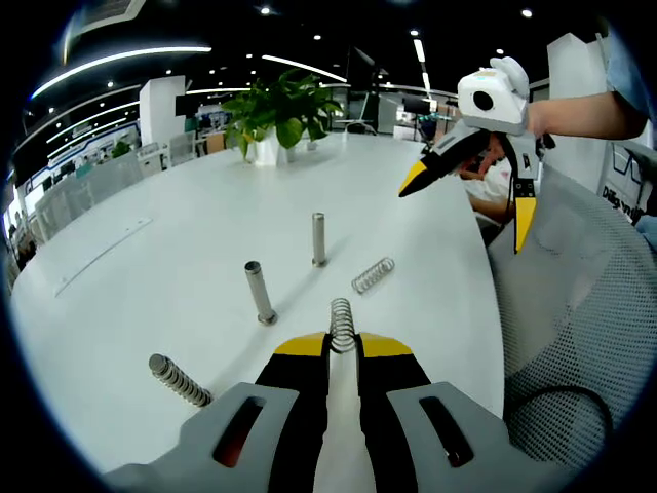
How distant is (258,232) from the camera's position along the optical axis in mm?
289

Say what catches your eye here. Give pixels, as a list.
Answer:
- mesh chair [575, 309]

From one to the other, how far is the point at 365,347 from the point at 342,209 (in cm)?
28.5

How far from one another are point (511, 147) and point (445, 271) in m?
0.160

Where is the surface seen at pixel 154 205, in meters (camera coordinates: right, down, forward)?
(-0.443, -0.083, 0.383)

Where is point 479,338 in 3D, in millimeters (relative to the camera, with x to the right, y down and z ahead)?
(126, 87, 148)

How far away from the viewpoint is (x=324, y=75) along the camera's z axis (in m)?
4.890

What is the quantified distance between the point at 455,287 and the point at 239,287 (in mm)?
224

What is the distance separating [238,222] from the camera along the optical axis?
313 mm

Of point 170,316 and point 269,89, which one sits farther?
point 269,89

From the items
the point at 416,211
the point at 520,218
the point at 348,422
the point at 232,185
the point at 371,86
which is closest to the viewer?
the point at 348,422

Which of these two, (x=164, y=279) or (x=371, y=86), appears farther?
(x=371, y=86)

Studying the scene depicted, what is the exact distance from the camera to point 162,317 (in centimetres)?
15.0

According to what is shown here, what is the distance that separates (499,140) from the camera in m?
0.182

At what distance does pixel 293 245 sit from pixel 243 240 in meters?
0.071

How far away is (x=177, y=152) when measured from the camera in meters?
2.131

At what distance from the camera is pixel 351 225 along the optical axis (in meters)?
0.314

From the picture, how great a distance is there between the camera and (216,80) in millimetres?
3977
